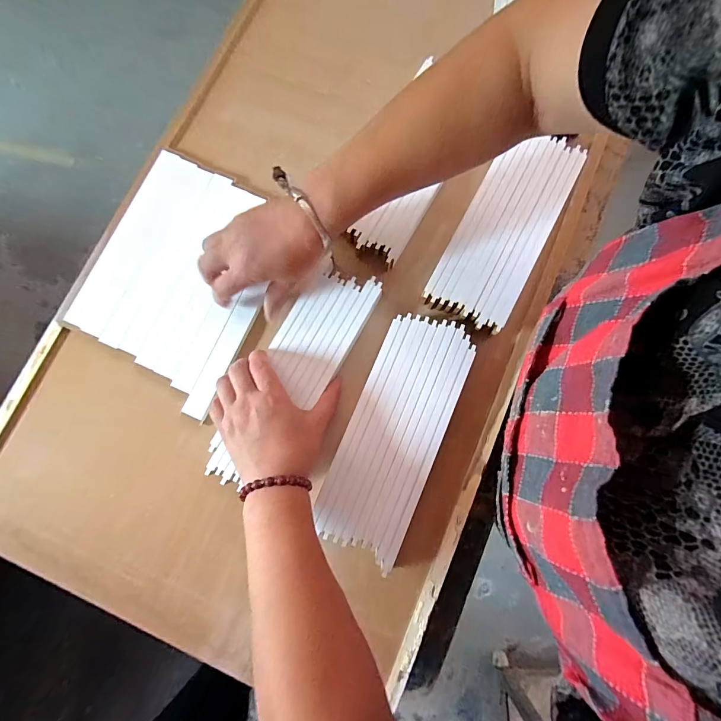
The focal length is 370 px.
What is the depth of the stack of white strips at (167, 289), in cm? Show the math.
Edges: (240, 187), (136, 364)
Physical size ≈ 23.1 cm
Size in the image = √((240 − 136)² + (364 − 187)²) = 205 px
Distance = focal length × physical size ÷ size in the image = 370 × 23.1 ÷ 205 = 41.7 cm
